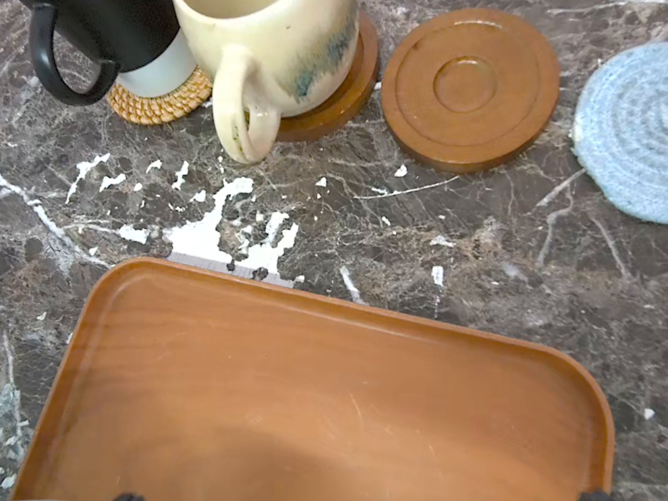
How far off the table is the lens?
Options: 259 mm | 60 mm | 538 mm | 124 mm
259 mm
